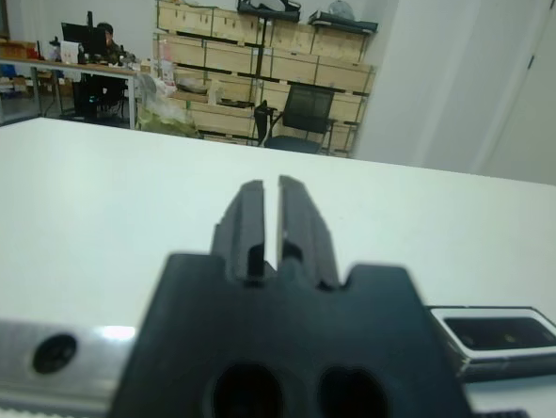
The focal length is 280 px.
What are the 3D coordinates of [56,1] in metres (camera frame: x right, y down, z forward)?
(-2.546, -2.394, 3.018)

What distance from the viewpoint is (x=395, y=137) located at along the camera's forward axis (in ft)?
9.156

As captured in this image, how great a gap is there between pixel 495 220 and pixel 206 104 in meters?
2.869

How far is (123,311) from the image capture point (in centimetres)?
19.8

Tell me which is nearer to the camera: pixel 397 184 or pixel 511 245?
pixel 511 245

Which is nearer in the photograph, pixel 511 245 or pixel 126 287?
pixel 126 287

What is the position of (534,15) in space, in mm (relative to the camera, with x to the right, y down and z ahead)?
(2193, -1651, 2288)

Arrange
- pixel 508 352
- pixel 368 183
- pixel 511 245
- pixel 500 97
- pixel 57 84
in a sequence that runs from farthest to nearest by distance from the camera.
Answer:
pixel 57 84
pixel 500 97
pixel 368 183
pixel 511 245
pixel 508 352

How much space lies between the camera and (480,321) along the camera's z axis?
0.678 ft

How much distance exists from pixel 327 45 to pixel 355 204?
3.137 m

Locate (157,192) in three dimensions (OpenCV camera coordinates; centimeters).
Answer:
(-16.8, -2.3, 38.3)

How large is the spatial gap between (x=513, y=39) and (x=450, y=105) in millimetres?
710

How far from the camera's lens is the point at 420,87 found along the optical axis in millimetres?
2604

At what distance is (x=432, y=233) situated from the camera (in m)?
0.394

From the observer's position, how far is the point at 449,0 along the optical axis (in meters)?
2.341

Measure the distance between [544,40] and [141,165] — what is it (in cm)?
329.9

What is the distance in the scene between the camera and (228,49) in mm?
2890

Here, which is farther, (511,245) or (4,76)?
(4,76)

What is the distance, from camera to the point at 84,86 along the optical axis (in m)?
3.098

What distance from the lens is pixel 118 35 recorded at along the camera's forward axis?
316.8 cm

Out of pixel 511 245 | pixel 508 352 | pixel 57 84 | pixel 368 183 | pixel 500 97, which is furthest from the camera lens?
pixel 57 84

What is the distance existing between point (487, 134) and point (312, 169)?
2913mm

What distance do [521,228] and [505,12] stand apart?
2934 millimetres
